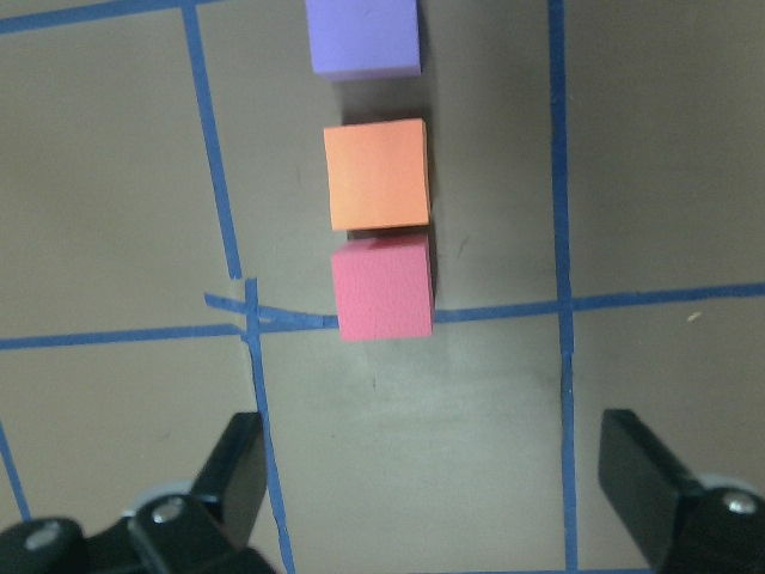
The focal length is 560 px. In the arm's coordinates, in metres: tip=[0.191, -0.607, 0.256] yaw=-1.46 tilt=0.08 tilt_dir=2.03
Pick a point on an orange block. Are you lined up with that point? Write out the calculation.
Orange block: at (375, 160)
Where the gripper would land: (443, 258)
Gap right in the image ≈ -0.040 m
Gap up in the image ≈ 0.070 m
Image right, in the arm's axes = (cos(yaw), sin(yaw)) = (cos(-1.46), sin(-1.46)) = (0.111, -0.994)
Image up, in the arm's axes = (-sin(yaw), cos(yaw)) = (0.994, 0.111)
Move = gap right × image right + gap up × image up = -0.040 × (0.111, -0.994) + 0.070 × (0.994, 0.111) = (0.065, 0.048) m
New position = tip + move = (0.191, -0.607) + (0.065, 0.048) = (0.256, -0.559) m
Length of the move = √(0.065² + 0.048²) = 0.081 m
Lined up (within 0.02 m)? 0.081 ≥ 0.02, so no
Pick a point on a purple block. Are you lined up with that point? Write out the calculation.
Purple block: at (362, 38)
Where the gripper would land: (443, 258)
Gap right in the image ≈ -0.044 m
Gap up in the image ≈ 0.136 m
Image right, in the arm's axes = (cos(yaw), sin(yaw)) = (cos(-1.46), sin(-1.46)) = (0.111, -0.994)
Image up, in the arm's axes = (-sin(yaw), cos(yaw)) = (0.994, 0.111)
Move = gap right × image right + gap up × image up = -0.044 × (0.111, -0.994) + 0.136 × (0.994, 0.111) = (0.130, 0.059) m
New position = tip + move = (0.191, -0.607) + (0.130, 0.059) = (0.321, -0.548) m
Length of the move = √(0.130² + 0.059²) = 0.143 m
Lined up (within 0.02 m)? 0.143 ≥ 0.02, so no
